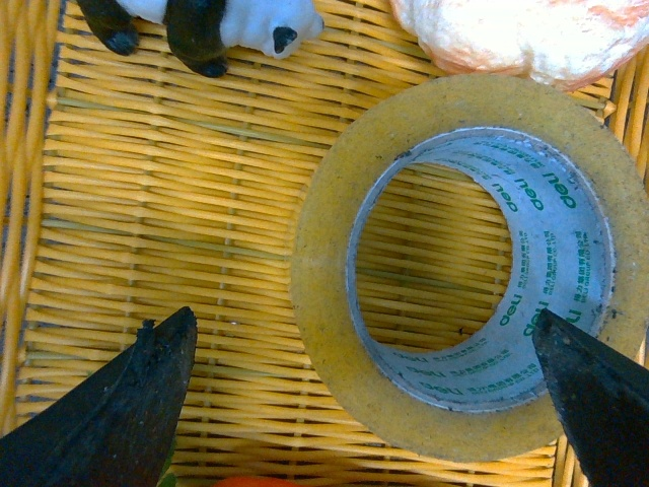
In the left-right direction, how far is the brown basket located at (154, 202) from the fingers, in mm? Left 72 millimetres.
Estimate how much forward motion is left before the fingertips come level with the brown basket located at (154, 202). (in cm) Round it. 6 centimetres.
